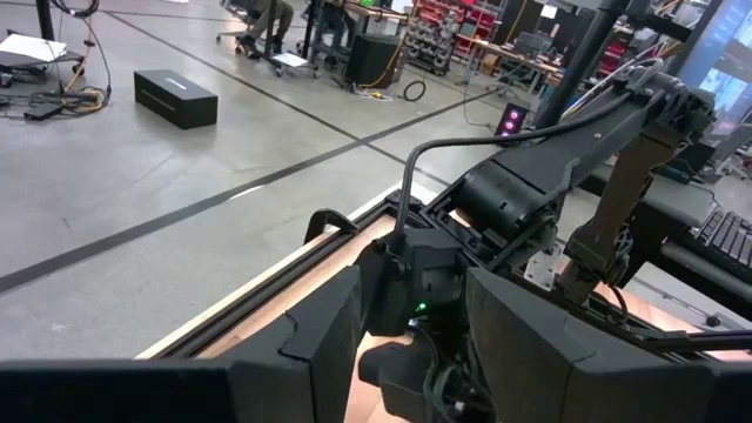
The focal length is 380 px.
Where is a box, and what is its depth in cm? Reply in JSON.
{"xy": [170, 95], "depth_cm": 258.2}
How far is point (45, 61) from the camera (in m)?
2.62
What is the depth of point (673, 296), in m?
2.35
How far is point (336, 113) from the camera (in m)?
3.67
